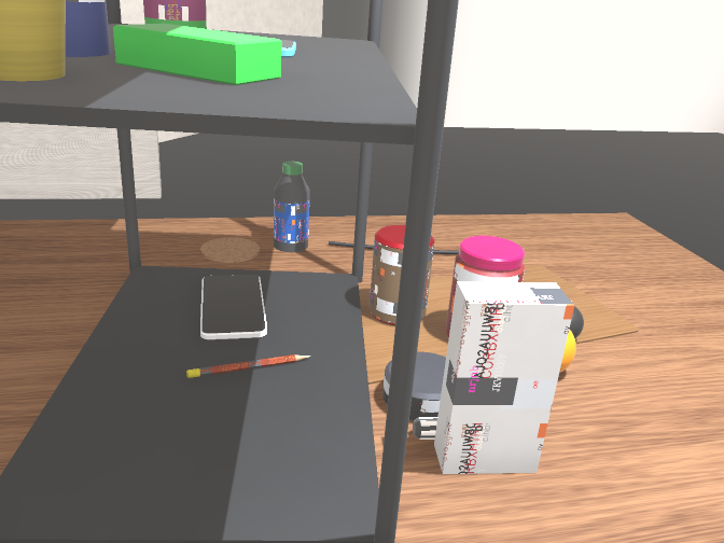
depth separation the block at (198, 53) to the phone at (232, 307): 34.8 cm
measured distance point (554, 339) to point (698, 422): 26.3 cm
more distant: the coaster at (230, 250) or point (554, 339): The coaster at (230, 250)
